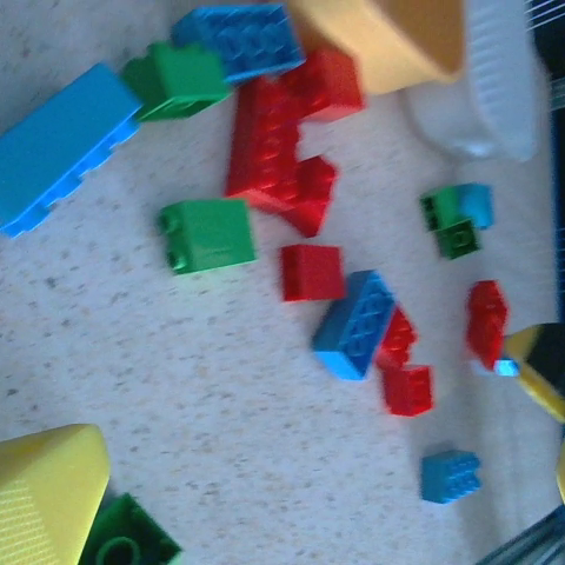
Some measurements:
Prompt: In the camera image, does the green lego at pixel (177, 81) fail to be on the gripper's left?
Response: No.

Prompt: Packing a shelf left to right in the order shown in the photo, does the long blue brick at pixel (256, 41) go in after or before the light blue lego at pixel (4, 191)?
Response: After.

Prompt: From the camera's view, the space between the light blue lego at pixel (4, 191) and the green lego at pixel (177, 81) lies on which side of the light blue lego at pixel (4, 191), left or right?
Response: Right.

Prompt: If the robot visits the long blue brick at pixel (256, 41) first and then the green brick at pixel (125, 536), which way does it travel between them, left or right?
Response: Left.

